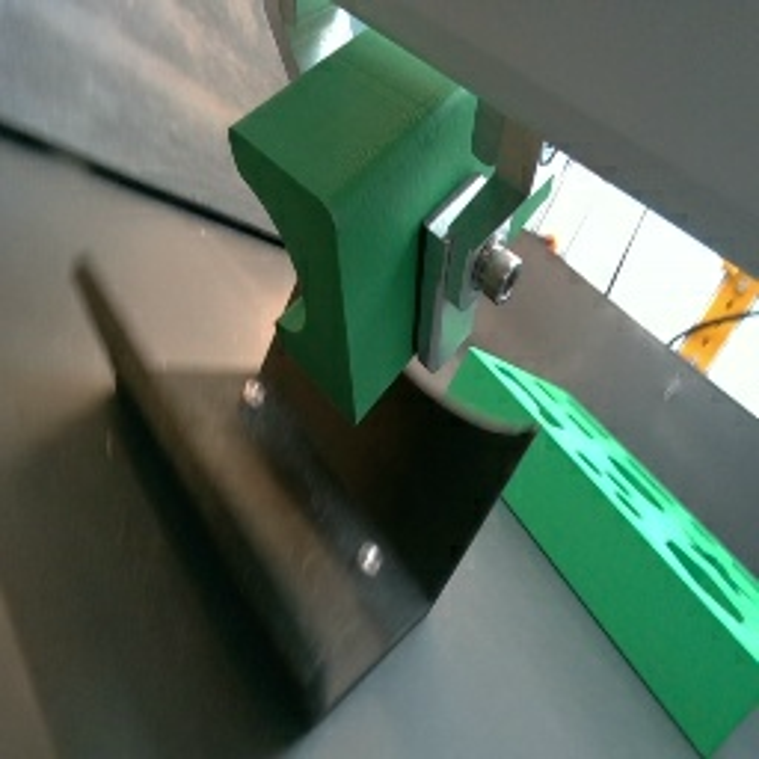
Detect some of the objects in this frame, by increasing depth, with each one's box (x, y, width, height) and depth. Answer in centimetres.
black metal bracket: [77, 264, 454, 453]; 18.1 cm
green plastic block: [451, 350, 308, 406]; 25.7 cm

